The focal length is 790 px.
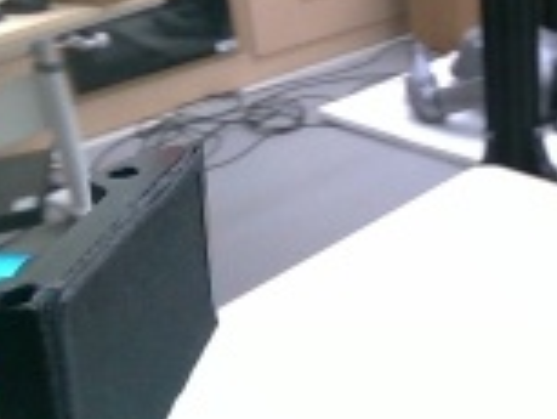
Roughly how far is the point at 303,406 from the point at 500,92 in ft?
3.446

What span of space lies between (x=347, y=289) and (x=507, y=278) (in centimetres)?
11.3

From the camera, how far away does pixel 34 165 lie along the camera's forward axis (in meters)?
2.484

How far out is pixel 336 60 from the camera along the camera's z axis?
124.89 inches

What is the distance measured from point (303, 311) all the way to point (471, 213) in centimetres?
19.6

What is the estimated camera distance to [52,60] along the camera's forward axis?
194.5cm

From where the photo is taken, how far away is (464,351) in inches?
19.02

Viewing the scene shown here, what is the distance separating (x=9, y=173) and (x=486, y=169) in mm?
1983

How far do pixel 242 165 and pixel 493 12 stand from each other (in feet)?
3.807

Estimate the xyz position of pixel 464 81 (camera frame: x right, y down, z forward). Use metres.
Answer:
(0.575, -0.394, 2.381)

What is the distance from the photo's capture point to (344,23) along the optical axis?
10.367ft

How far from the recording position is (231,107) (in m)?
2.830

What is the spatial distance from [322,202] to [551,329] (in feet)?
5.250

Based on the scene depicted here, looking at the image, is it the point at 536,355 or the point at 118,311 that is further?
the point at 536,355

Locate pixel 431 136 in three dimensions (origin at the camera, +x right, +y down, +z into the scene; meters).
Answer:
(0.446, -0.211, 2.259)

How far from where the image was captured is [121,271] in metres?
0.083

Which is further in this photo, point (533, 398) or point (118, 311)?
point (533, 398)

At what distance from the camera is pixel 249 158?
7.860 ft

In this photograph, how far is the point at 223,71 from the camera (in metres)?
2.957

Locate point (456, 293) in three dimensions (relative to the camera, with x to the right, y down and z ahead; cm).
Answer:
(12.3, 5.8, 53.7)
